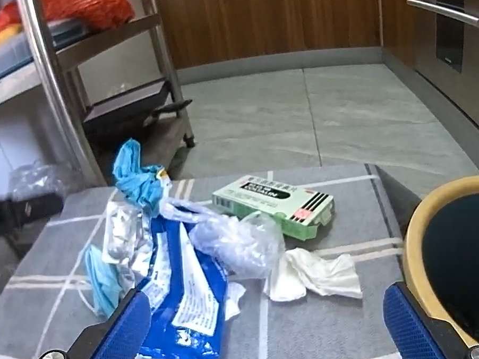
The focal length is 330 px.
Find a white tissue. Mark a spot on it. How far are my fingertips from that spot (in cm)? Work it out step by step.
Where the fingertips would meet: pixel (271, 294), depth ~ 12.9 cm
White tissue: pixel (301, 270), depth ~ 30.1 cm
Forward = object depth - fingertip depth = 30.1 - 12.9 = 17.2 cm
Right of the fingertips ~ 2.9 cm
Down from the fingertips ~ 2.6 cm
Total distance = sqrt(forward**2 + right**2 + down**2) = sqrt(17.2**2 + 2.9**2 + 2.6**2) = 17.6 cm
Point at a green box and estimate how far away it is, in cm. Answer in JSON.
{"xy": [298, 210], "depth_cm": 34.8}
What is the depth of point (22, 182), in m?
0.62
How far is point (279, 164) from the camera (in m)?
0.91
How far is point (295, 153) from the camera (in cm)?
94.5
